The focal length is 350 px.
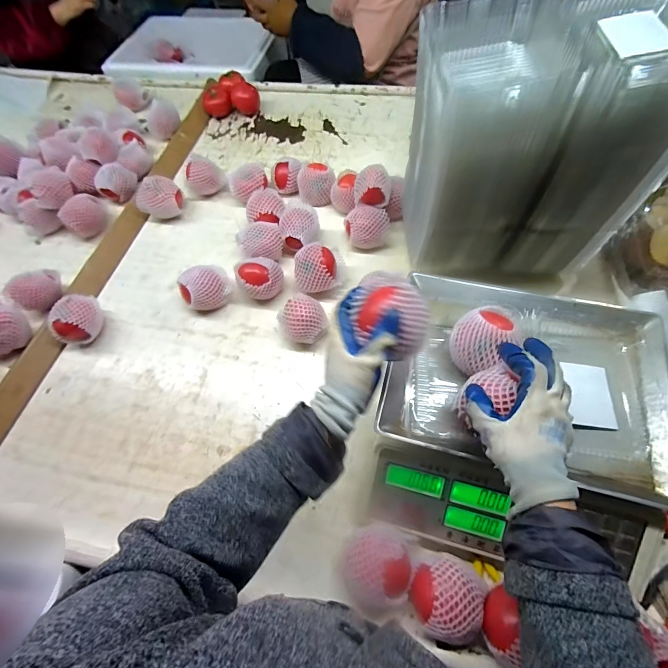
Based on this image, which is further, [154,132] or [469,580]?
[154,132]

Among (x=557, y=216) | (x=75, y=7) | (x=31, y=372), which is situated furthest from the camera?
(x=75, y=7)

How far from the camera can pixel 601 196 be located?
1.653 ft

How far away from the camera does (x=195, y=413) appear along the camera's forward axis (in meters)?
0.604

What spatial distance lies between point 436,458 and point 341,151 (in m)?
0.767

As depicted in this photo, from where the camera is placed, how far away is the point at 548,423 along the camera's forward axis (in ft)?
1.082

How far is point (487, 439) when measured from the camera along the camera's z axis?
348 mm

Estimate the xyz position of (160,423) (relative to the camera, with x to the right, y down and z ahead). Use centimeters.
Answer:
(-29.6, 15.3, 60.3)

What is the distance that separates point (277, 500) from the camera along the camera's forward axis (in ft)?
1.109

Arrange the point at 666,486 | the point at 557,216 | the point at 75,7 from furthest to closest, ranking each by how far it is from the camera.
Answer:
the point at 75,7 → the point at 557,216 → the point at 666,486

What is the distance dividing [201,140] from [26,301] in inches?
22.65

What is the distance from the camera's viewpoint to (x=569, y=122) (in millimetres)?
403

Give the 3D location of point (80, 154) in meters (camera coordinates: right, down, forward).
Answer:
(-0.586, -0.415, 0.818)

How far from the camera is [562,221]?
1.777 ft

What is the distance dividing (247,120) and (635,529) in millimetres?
1146

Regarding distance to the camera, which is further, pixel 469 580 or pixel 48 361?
pixel 48 361

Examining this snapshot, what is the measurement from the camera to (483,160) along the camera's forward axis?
0.439 meters

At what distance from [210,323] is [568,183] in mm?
627

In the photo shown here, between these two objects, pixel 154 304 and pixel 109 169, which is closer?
pixel 154 304

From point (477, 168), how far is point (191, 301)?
1.684 feet

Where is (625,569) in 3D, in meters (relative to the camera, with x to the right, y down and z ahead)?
(0.340, 0.274, 0.412)

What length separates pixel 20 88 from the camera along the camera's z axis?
3.641 ft

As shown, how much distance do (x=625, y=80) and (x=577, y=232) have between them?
24.2 centimetres
